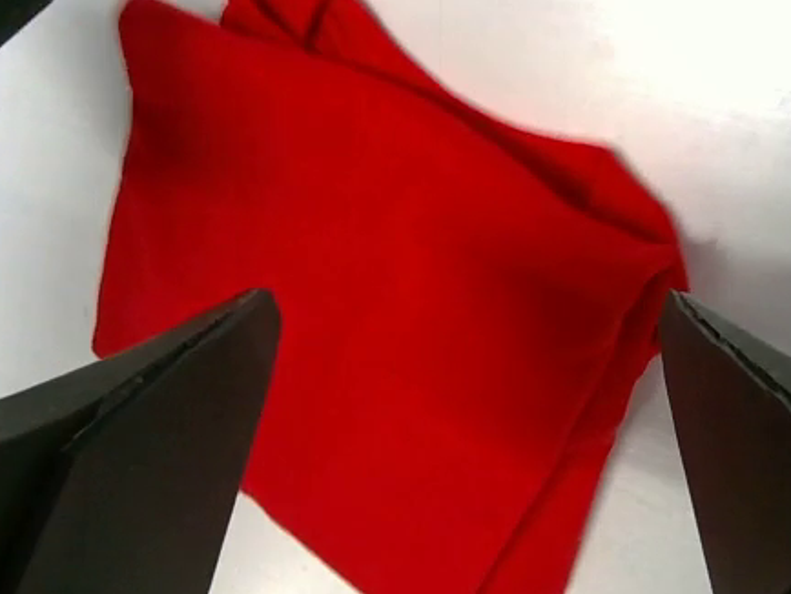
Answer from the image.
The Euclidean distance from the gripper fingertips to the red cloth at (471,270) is 124mm.
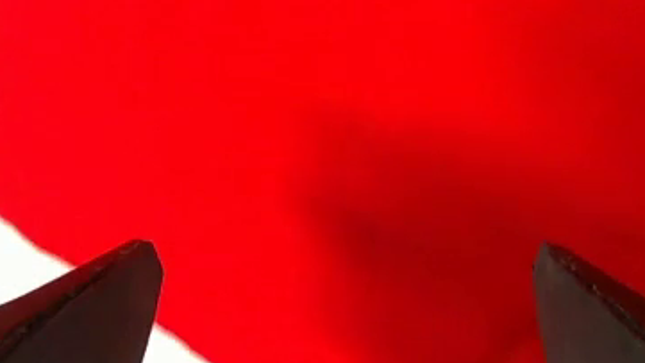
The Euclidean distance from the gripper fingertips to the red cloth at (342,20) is 74mm.
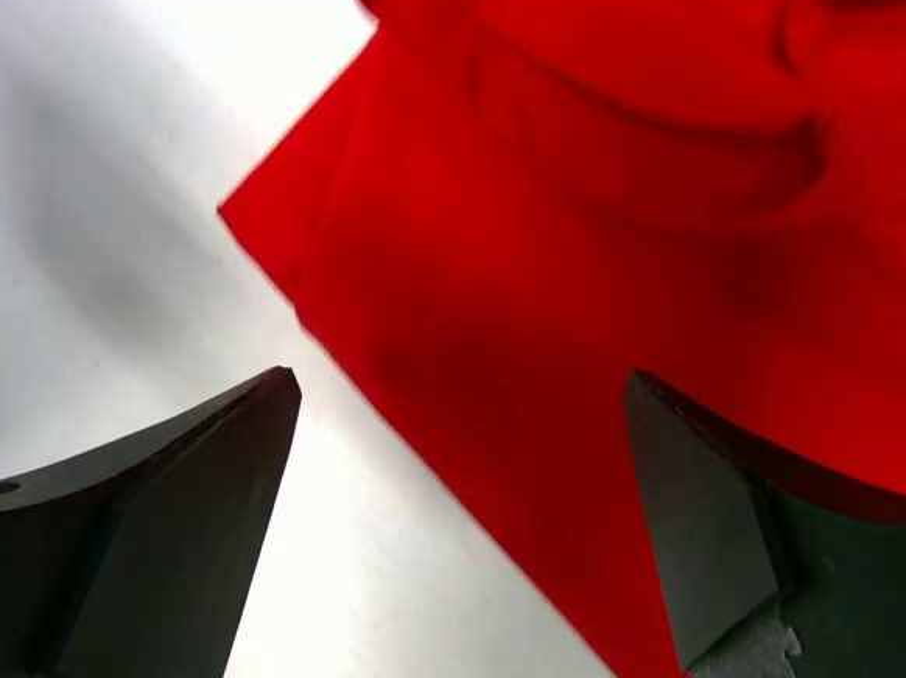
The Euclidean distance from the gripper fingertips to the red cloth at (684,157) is 81mm.
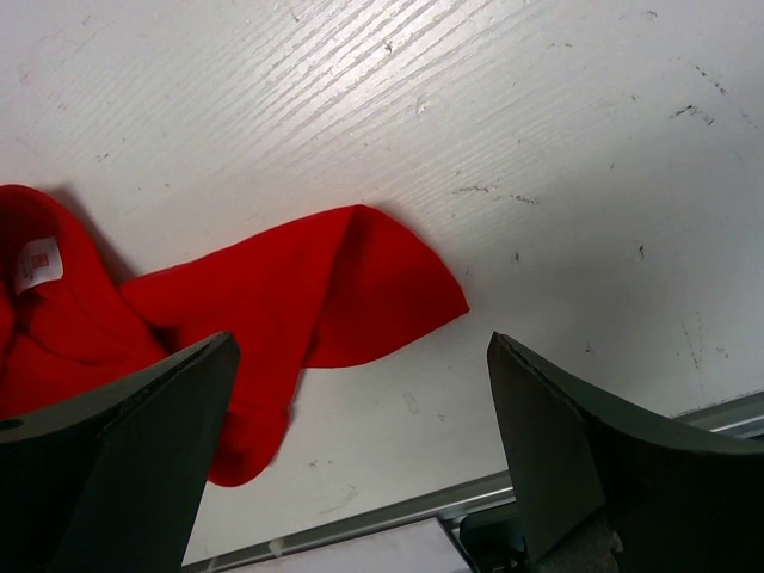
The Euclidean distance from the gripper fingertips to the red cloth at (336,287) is 76mm.
